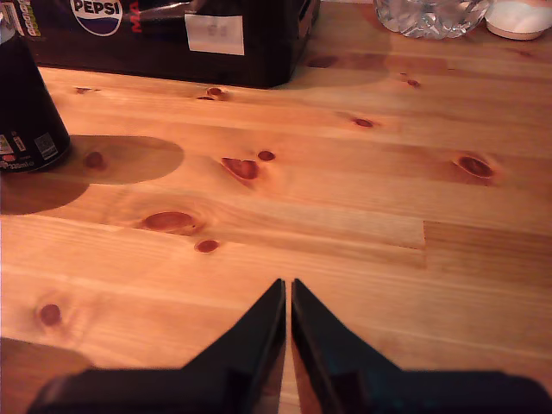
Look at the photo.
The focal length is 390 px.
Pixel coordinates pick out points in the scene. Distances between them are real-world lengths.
Input: What is the direct line distance between the point at column 349, row 203 and the point at column 323, row 370? No need to be exact.
Output: 22 cm
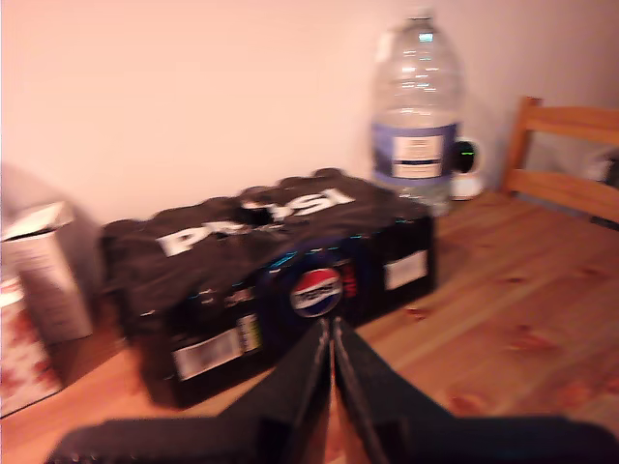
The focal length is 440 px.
Input: What is the direct line distance between the point at column 157, row 146 and the point at column 306, row 20? No need to be exact.
Output: 29 cm
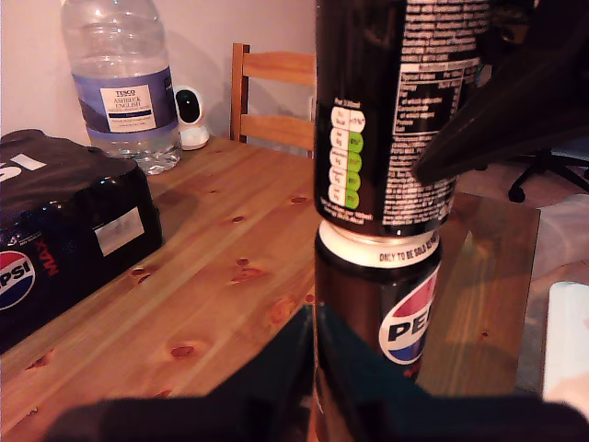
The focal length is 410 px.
Input: What is the direct line distance between the point at column 232, row 128 and the point at column 121, row 243? No need to be exact.
Output: 54 cm
